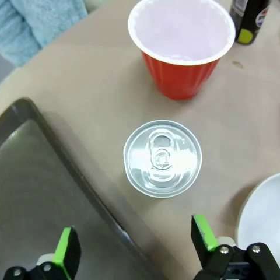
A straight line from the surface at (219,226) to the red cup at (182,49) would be 22 cm long.
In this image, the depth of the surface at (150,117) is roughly 26 cm.
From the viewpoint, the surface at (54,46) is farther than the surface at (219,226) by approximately 6 cm.
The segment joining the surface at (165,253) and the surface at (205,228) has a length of 13 cm.
